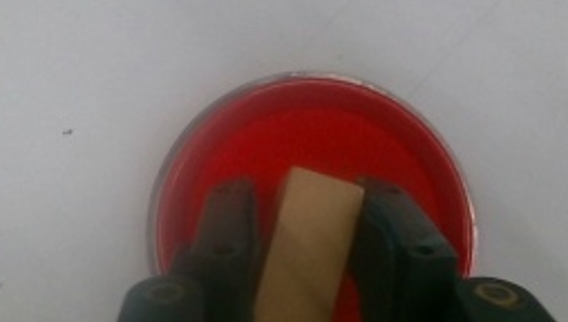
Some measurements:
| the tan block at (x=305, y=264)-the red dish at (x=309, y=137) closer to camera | the tan block |
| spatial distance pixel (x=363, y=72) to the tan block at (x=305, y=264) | 7 cm |
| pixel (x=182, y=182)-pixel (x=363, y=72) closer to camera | pixel (x=182, y=182) |
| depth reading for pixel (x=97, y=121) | 13 cm |
